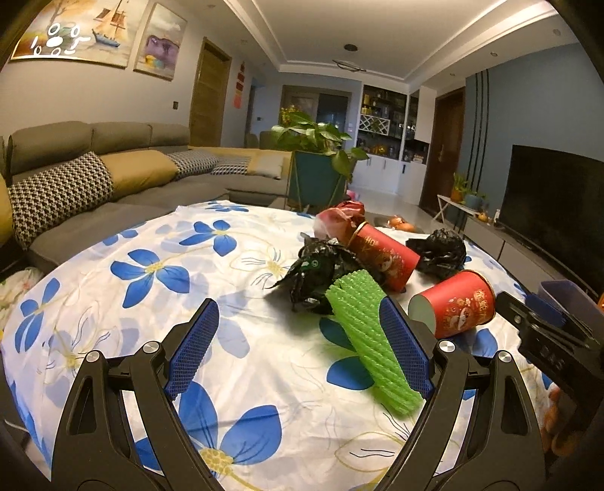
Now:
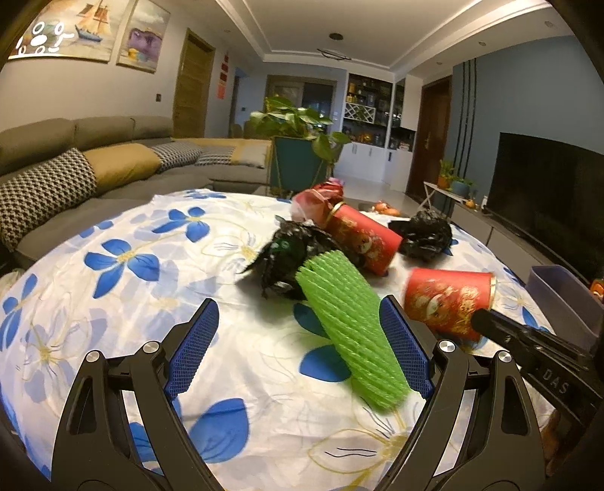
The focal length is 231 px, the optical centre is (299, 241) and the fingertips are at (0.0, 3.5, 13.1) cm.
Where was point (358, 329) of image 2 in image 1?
[381, 342]
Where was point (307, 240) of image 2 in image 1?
[333, 258]
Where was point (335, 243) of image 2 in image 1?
[359, 261]
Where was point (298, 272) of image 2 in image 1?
[328, 290]
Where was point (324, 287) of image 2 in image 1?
[352, 304]
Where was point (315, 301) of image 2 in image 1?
[343, 316]
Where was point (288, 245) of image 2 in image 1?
[318, 263]
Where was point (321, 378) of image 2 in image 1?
[346, 386]
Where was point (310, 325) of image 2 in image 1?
[336, 338]
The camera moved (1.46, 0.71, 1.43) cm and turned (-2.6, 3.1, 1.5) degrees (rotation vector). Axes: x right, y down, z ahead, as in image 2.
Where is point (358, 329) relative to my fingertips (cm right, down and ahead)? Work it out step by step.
In image 1: (381, 342)
Lens distortion: too large to triangulate
Depth ≈ 14.1 cm
Right of the camera ≈ 3.9 cm
Down from the camera ≈ 5.8 cm
Offset = (right, down, depth) - fingertips = (3.9, 5.8, 14.1) - (0.0, 3.5, 13.1) = (3.9, 2.3, 1.0) cm
Would the fingertips close on that exact spot? no
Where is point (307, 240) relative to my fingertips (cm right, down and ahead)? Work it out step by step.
In image 1: (333, 258)
Lens distortion: small
Corrected for the turn = (333, 258) rotated by (2.6, -3.1, -1.5) degrees = (321, 247)
Shift in x = 321 - 307 = 14 px
Pixels from centre = 321 - 299 = 22 px
Depth = (focal length · move right - pixels from centre · move ahead) / shift = (231 · 1.46 - 22 · 1.43) / 14 = (337.26 - 31.46) / 14 = 305.8 / 14 = 21.8 cm
Right of the camera = (x - centre x) · depth / focal length = (307 - 299) · 21.8 / 231 = 0.8 cm
Down from the camera = (y - centre y) · depth / focal length = (240 - 241) · 21.8 / 231 = -0.1 cm
Offset = (right, down, depth) - fingertips = (0.8, -0.1, 21.8) - (0.0, 3.5, 13.1) = (0.8, -3.6, 8.7) cm
Would the fingertips close on that exact spot? no
